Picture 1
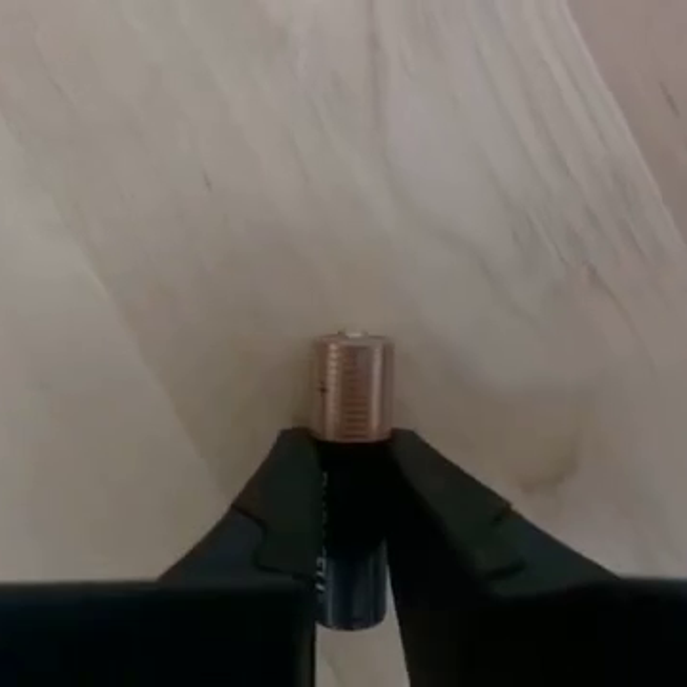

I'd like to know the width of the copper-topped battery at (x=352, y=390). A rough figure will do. 1 cm
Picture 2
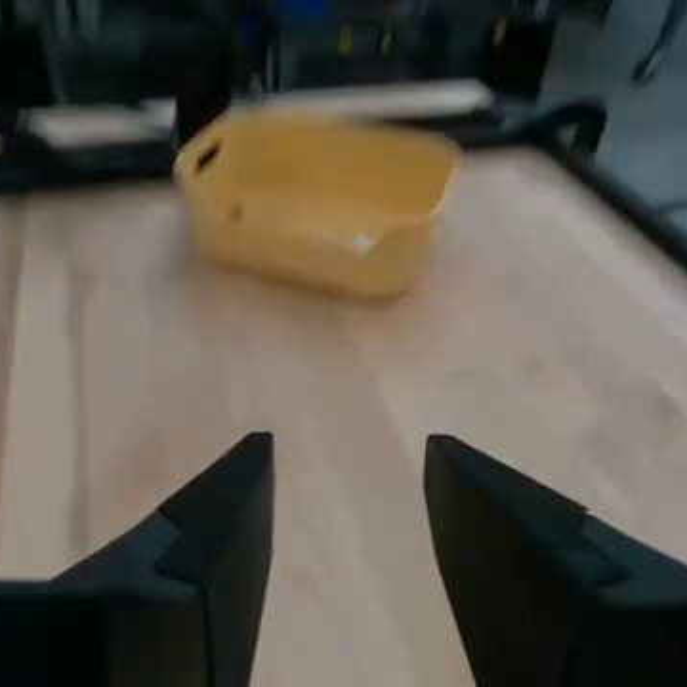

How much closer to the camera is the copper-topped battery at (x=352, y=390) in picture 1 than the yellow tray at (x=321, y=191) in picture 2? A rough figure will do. 45 cm
